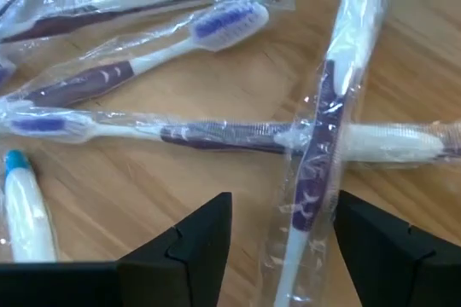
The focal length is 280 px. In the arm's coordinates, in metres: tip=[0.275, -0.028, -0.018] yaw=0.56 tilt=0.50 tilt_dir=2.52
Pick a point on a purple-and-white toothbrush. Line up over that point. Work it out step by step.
Purple-and-white toothbrush: at (311, 192)
Spot straight below the gripper: (287, 200)
Gap right in the picture: about 0.008 m
Gap up in the picture: about 0.004 m
Picture right, in the arm's axes = (cos(yaw), sin(yaw)) = (cos(0.56), sin(0.56)) = (0.847, 0.531)
Picture up, in the arm's axes = (-sin(yaw), cos(yaw)) = (-0.531, 0.847)
Move = gap right * picture right + gap up * picture up = 0.008 * (0.847, 0.531) + 0.004 * (-0.531, 0.847) = (0.005, 0.008) m
Target = tip + move = (0.275, -0.028) + (0.005, 0.008) = (0.280, -0.020) m
Length of the move = sqrt(0.005^2 + 0.008^2) = 0.009 m
Lined up before moving (within 0.02 m)? 0.009 < 0.02, so yes
